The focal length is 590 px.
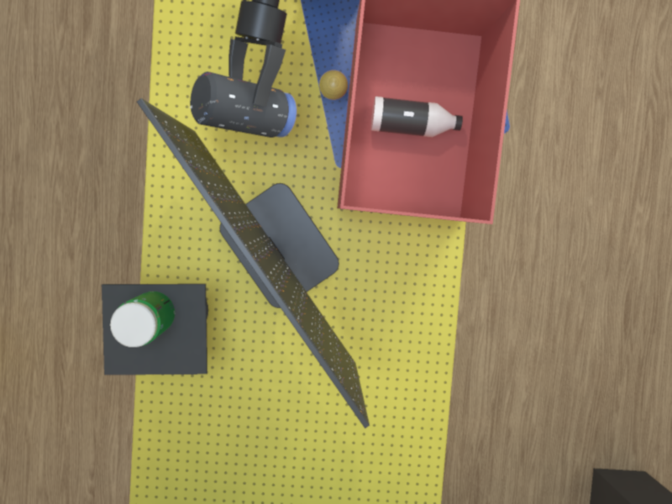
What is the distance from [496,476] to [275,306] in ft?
3.982

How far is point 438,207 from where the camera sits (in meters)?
1.212

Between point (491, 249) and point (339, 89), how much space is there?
3.238 feet

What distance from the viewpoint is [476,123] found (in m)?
1.157

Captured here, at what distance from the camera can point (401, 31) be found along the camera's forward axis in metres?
1.184

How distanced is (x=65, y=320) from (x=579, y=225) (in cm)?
170.8

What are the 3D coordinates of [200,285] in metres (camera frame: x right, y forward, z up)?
(-0.234, 1.013, -0.057)

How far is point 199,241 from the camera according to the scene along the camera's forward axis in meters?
1.208

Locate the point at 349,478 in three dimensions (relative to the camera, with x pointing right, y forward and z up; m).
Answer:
(0.030, 1.253, -0.482)

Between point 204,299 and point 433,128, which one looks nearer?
point 204,299

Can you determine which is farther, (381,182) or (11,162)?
(11,162)

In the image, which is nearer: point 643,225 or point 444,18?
point 444,18

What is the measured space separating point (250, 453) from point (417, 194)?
64.5cm

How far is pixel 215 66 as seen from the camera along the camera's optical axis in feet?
3.882

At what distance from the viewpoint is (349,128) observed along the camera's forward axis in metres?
0.981

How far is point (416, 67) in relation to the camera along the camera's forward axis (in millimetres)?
1190

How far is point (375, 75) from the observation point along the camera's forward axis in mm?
1189
